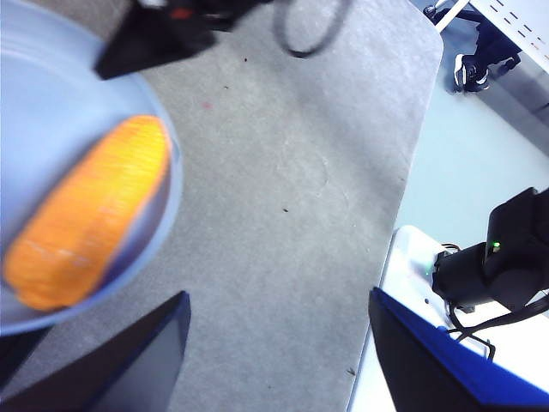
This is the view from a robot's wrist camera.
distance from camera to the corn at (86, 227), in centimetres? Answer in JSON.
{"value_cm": 24.8}

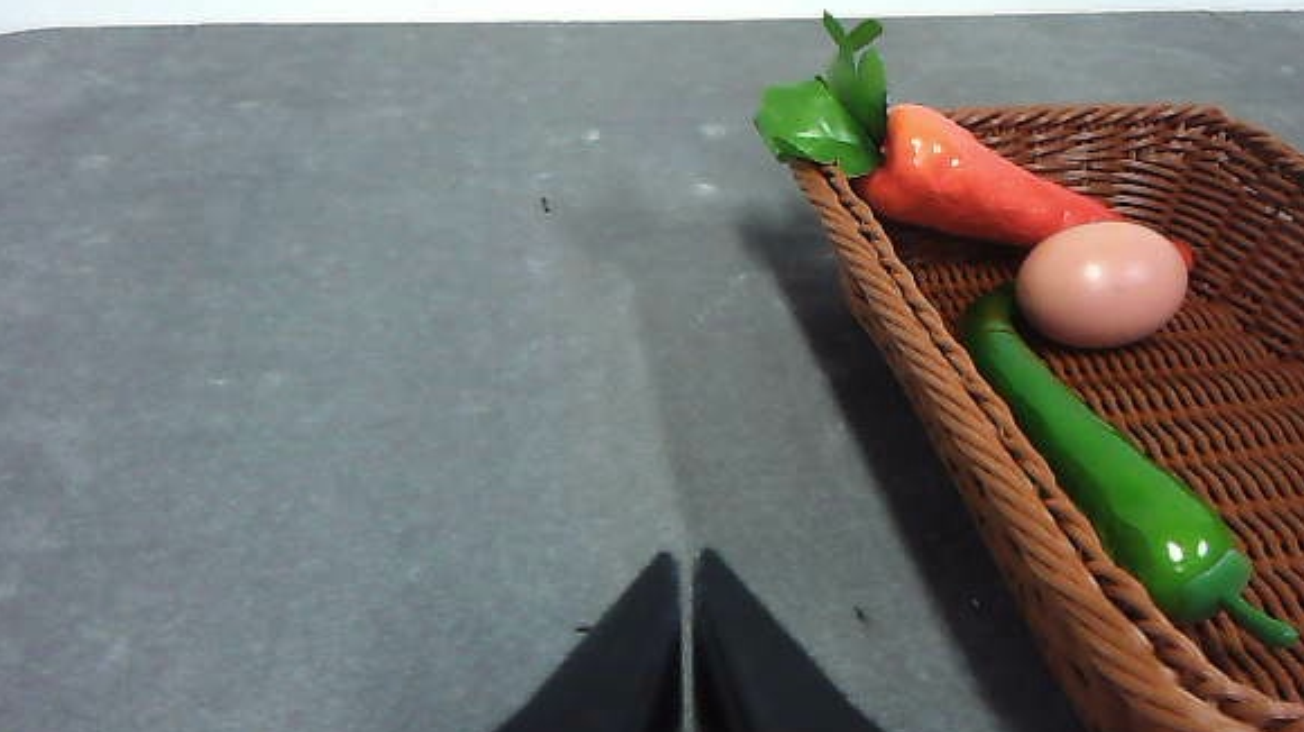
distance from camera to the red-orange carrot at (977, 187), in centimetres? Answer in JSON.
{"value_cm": 37.5}

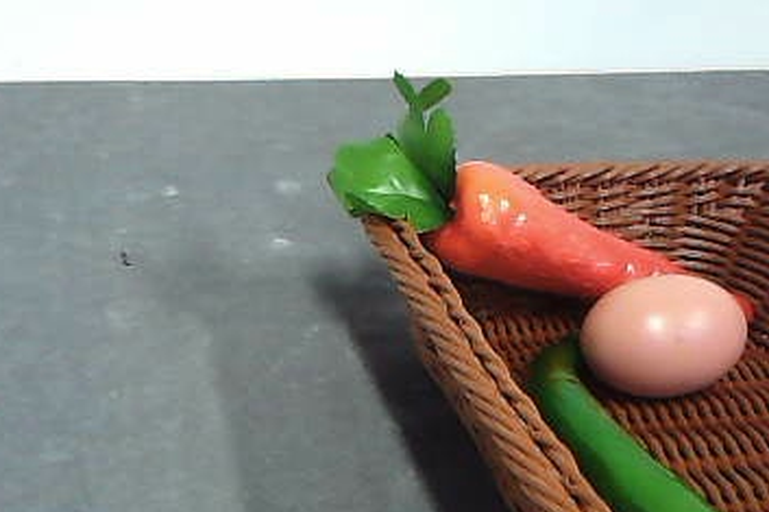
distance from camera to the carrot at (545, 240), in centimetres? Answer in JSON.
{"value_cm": 37.6}

